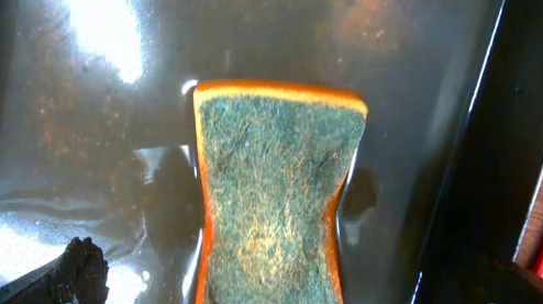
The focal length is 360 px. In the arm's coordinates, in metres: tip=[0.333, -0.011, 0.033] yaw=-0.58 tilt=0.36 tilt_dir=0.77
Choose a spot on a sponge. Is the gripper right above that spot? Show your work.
Sponge: pixel (279, 131)
Where the gripper would land: (277, 235)
Error right in the image ≈ 0.001 m
Error up in the image ≈ 0.034 m
Image right, in the arm's axes = (cos(yaw), sin(yaw)) = (cos(-0.58), sin(-0.58)) = (0.836, -0.548)
Image up, in the arm's axes = (-sin(yaw), cos(yaw)) = (0.548, 0.836)
Move = error right · image right + error up · image up = 0.001 · (0.836, -0.548) + 0.034 · (0.548, 0.836) = (0.019, 0.028) m
Goal = tip + move = (0.333, -0.011) + (0.019, 0.028) = (0.352, 0.017) m
Distance to move = √(0.019² + 0.028²) = 0.034 m
Lined up (within 0.02 m)? 0.034 ≥ 0.02, so no
